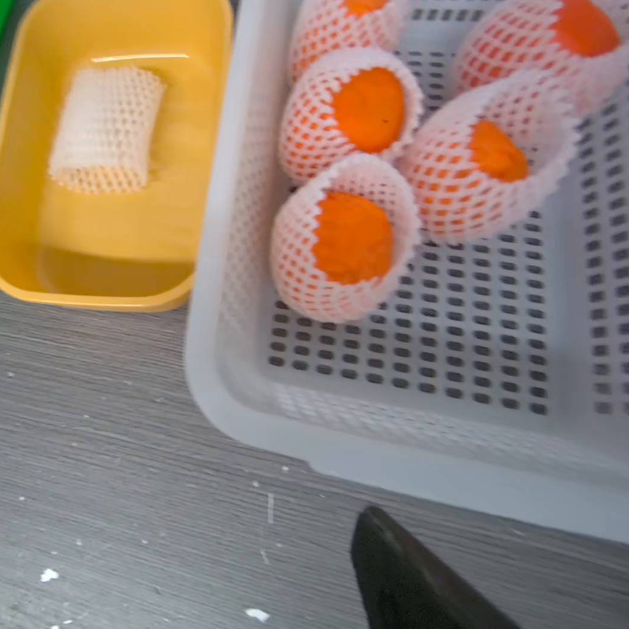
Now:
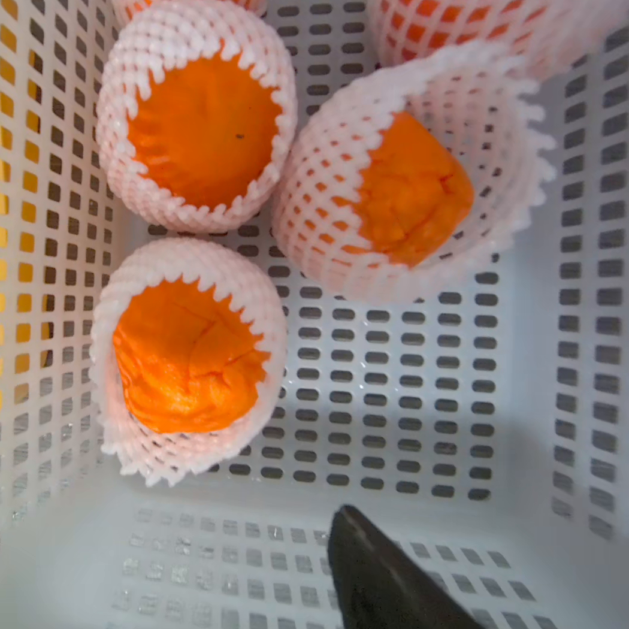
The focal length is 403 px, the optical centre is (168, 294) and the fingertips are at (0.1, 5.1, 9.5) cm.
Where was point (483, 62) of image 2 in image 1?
[537, 80]
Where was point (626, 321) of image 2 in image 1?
out of view
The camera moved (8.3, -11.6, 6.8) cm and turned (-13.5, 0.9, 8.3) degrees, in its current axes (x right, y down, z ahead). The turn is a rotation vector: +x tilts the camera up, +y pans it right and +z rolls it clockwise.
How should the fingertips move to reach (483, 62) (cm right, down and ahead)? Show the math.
In image 1: (537, 80)
Lens distortion: small
Without the rotation = (537, 80) rotated by (13.5, -0.9, -8.3) degrees = (548, -122)
Shift in y = -122 - 62 = -184 px
Pixels from centre = -122 - 294 = -416 px
Depth = (focal length · move down - pixels from centre · move ahead) / shift = (403 · (-11.6) - (-416) · 6.8) / (-184) = (-4674.8 - (-2828.8)) / (-184) = -1846 / (-184) = 10.0 cm
Right of the camera ≈ 7.9 cm
Down from the camera ≈ -5.4 cm
Offset = (right, down, depth) - fingertips = (7.9, -5.4, 10.0) - (0.1, 5.1, 9.5) = (7.8, -10.5, 0.5) cm
Between the fingers? no
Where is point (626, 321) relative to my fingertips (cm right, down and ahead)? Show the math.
In image 1: out of view, so can't triangulate
Estimated depth ≈ 15.3 cm
Right of the camera ≈ 17.5 cm
Down from the camera ≈ 0.9 cm
Offset = (right, down, depth) - fingertips = (17.5, 0.9, 15.3) - (0.1, 5.1, 9.5) = (17.4, -4.2, 5.8) cm
Between the fingers? no
